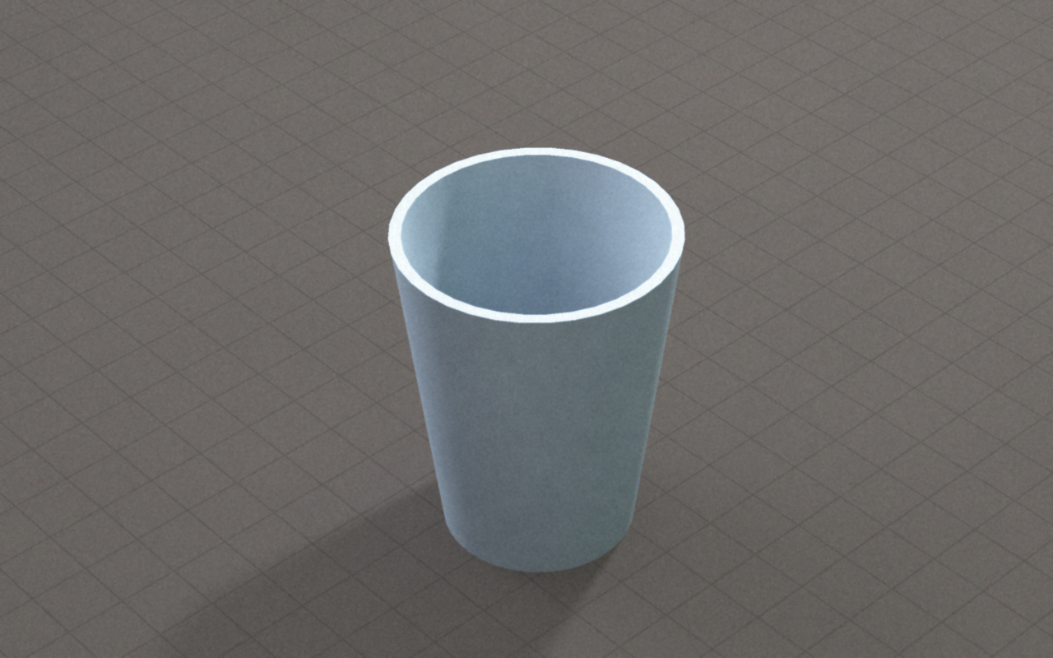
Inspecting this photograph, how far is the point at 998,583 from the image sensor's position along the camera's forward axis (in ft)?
2.173

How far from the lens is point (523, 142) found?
2.706ft

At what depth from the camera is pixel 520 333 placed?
1.983 ft

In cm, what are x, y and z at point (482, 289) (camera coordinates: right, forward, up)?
(-1.2, 67.3, 1.1)

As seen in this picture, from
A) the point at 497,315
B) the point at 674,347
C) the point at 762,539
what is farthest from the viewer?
the point at 674,347

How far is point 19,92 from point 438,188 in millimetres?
254

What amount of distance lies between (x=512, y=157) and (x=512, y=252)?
0.028 m

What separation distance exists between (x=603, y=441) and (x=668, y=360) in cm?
10.2

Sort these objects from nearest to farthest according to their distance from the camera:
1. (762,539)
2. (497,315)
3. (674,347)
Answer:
(497,315), (762,539), (674,347)

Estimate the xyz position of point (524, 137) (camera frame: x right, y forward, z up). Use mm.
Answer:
(-1, 827, 62)

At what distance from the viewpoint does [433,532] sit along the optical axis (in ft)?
2.230

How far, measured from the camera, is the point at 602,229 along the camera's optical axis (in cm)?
66.2

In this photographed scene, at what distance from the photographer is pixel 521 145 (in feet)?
2.702

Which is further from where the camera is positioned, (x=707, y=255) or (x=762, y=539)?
(x=707, y=255)

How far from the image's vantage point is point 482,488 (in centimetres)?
64.9

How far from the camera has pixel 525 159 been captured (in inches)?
25.88

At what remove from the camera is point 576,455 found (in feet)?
2.090

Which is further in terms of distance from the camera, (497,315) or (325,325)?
(325,325)

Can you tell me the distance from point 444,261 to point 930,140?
22.8cm

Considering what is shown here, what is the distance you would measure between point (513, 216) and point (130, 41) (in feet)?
0.847

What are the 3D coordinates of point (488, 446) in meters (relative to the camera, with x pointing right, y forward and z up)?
(-0.010, 0.636, -0.029)

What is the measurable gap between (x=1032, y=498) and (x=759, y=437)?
77mm
